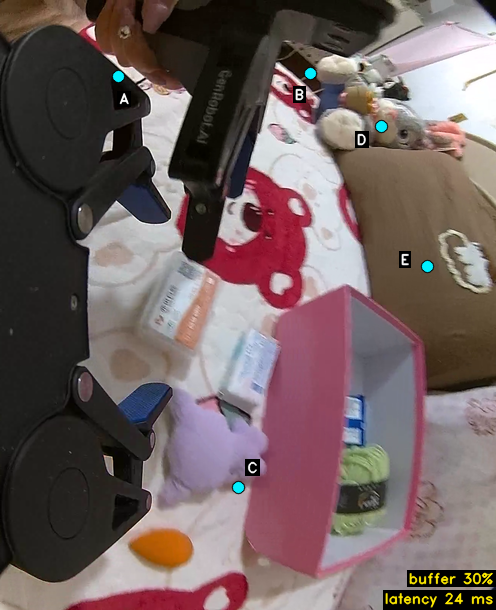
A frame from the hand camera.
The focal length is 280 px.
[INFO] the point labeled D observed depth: 59.4 cm.
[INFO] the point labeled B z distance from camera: 94.6 cm.
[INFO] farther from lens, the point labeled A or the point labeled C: The point labeled C.
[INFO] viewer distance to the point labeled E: 41.3 cm.
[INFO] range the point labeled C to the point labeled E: 45.1 cm.
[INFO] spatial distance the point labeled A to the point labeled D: 80.9 cm.
